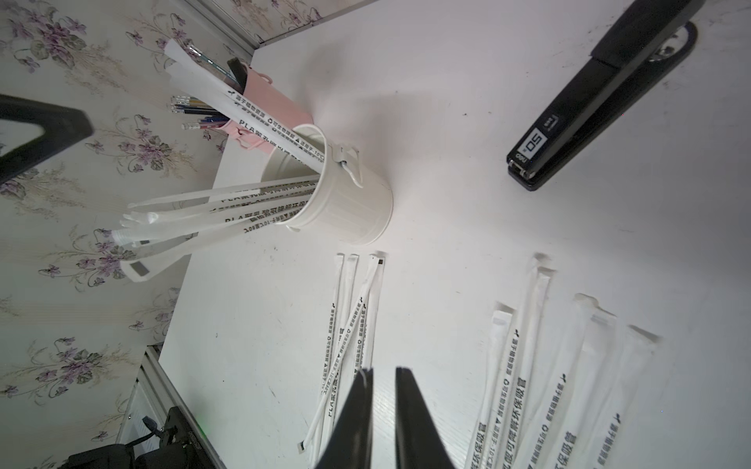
Relative to the black stapler located at (647, 43), the pink case located at (262, 93) in camera depth is farther.
Toward the small white bucket located at (345, 210), the pink case located at (262, 93) must move in the image in this vertical direction: down.
The black stapler located at (647, 43) is placed, relative to the small white bucket located at (345, 210), to the right in this shot.
The black stapler located at (647, 43), compared to the pink case located at (262, 93), appears on the right side in the image.
Vertical direction of the black stapler located at (647, 43) from the small white bucket located at (345, 210) in the frame: up
